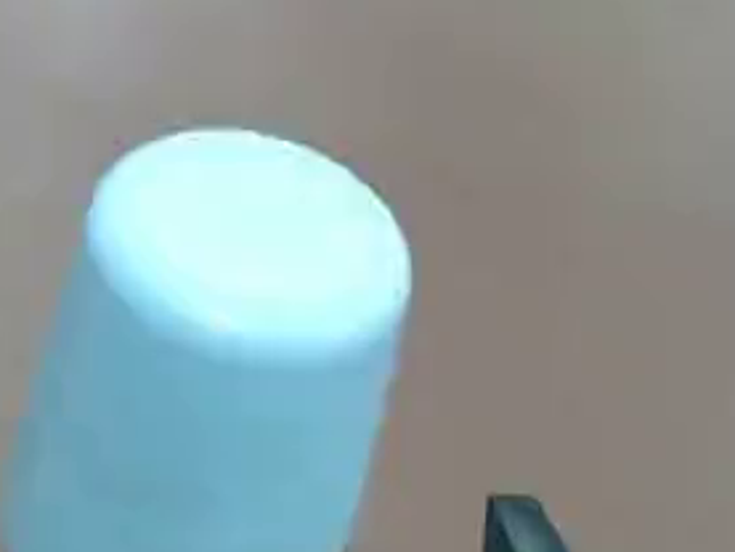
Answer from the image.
lens-to-spot at (128,43) distance (millimetres) = 358
the spot at (375,205) depth from viewpoint (millimetres) = 188
the spot at (566,439) farther than the spot at (123,378) by (millimetres) = 108
the spot at (664,542) depth (millimetres) = 260
depth of the spot at (630,513) (millimetres) = 263
the spot at (712,303) z-depth (millimetres) = 339
